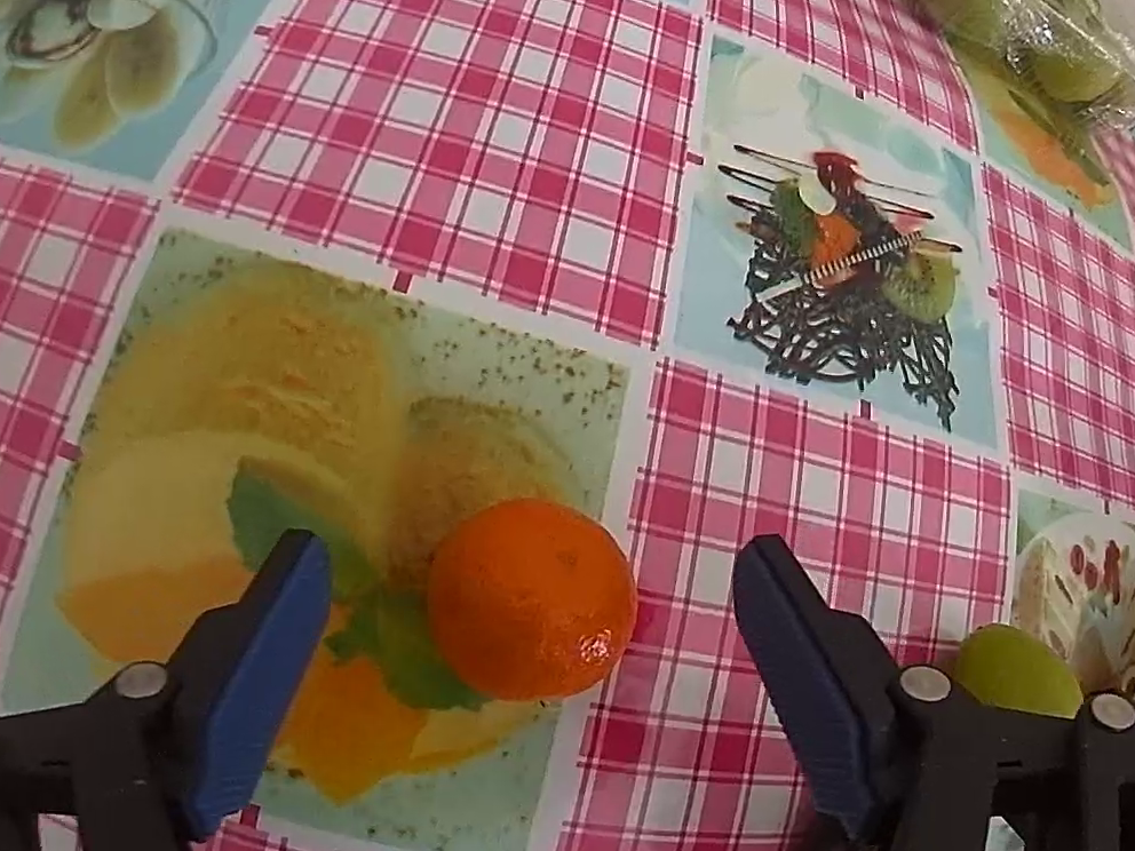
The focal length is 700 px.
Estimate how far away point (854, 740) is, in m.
0.067
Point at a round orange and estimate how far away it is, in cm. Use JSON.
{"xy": [529, 597], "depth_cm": 10.7}
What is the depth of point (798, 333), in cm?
17.3
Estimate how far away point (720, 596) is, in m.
0.144
